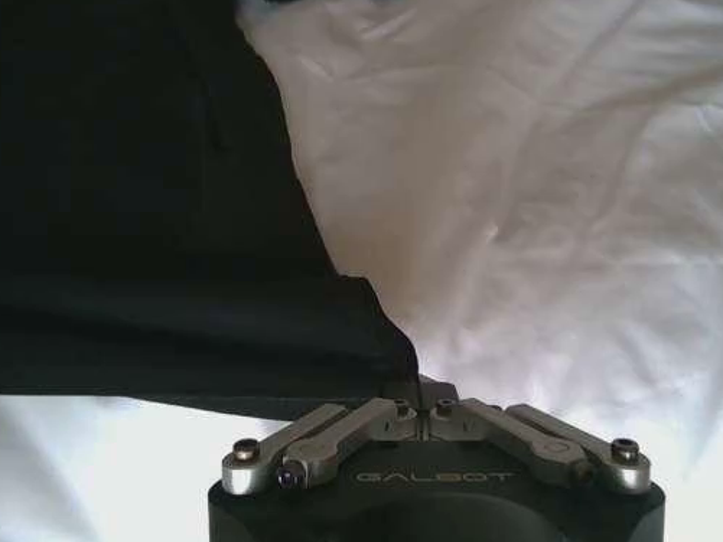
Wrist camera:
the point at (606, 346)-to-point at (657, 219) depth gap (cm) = 4.5
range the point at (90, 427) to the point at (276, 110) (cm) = 20.0
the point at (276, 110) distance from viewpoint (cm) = 34.0
